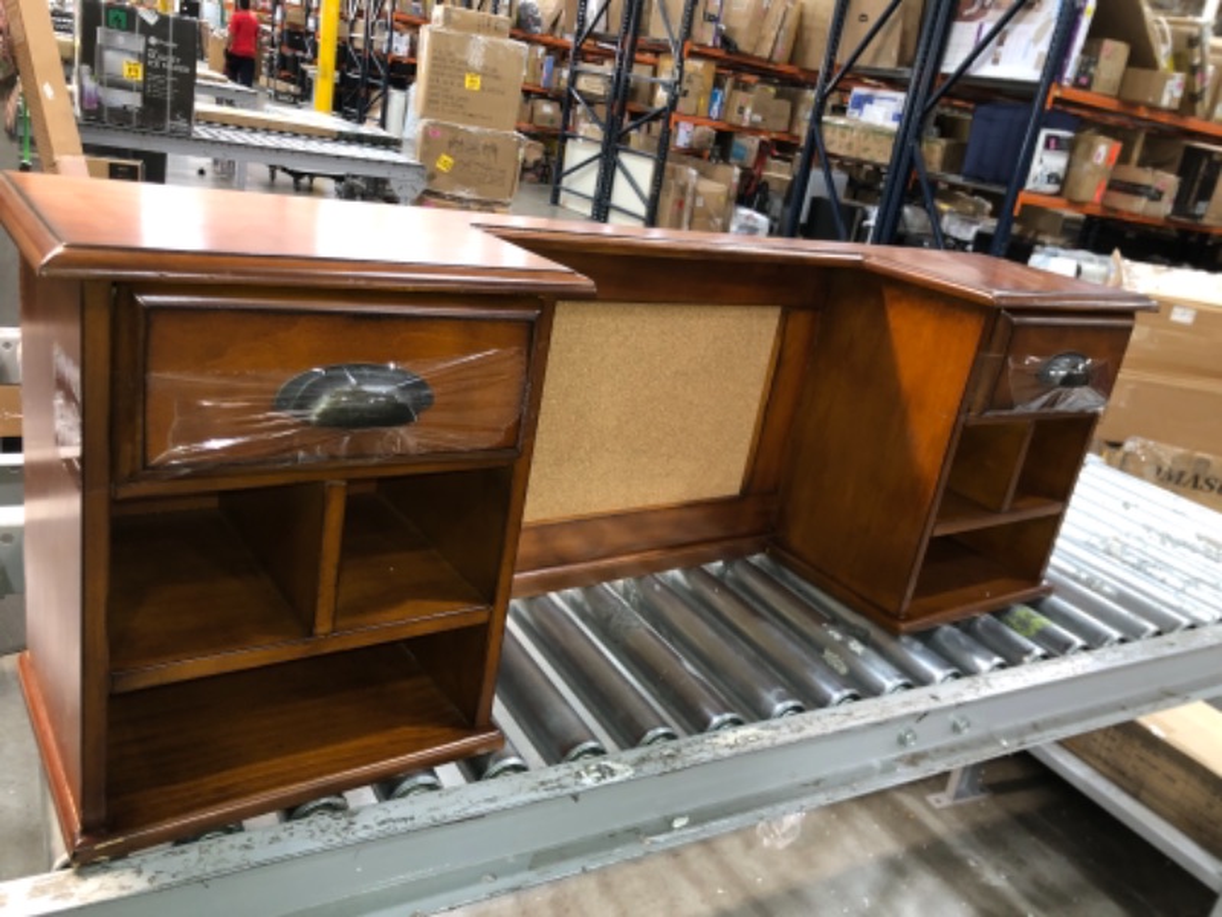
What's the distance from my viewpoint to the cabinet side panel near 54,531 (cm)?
It's about 102.1 centimetres away.
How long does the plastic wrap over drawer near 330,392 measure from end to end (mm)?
I'd guess 258 millimetres.
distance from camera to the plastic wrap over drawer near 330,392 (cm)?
Its depth is about 99.3 centimetres.
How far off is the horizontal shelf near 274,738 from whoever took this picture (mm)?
It's 1124 millimetres away.
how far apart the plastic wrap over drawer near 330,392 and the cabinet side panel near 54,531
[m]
I get 0.223 metres.
